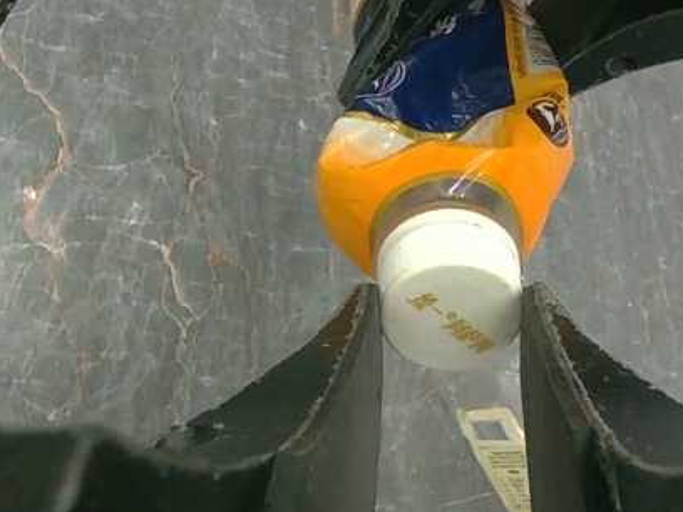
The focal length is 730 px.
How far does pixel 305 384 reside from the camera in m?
0.095

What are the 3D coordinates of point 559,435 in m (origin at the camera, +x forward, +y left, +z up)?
(0.083, -0.026, -0.021)

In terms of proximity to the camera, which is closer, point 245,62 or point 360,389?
point 360,389

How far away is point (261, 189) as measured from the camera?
0.425 meters

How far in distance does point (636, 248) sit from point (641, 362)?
0.351 feet

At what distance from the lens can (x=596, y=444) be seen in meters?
0.068

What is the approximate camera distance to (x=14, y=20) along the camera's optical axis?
0.371m

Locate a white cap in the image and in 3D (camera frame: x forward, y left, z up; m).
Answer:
(447, 286), at (0.139, -0.021, -0.006)

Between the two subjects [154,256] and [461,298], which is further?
[154,256]

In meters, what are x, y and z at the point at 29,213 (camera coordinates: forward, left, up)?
(0.354, 0.139, 0.020)

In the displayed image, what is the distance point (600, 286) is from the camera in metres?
0.582

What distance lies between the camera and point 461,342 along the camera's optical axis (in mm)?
146

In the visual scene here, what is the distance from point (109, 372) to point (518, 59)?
0.822 feet

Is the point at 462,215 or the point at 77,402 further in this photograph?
the point at 77,402

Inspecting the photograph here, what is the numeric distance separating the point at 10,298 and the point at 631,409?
31.3cm

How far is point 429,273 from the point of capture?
0.451ft

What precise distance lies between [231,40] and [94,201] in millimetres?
134

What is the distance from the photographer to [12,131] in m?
0.358
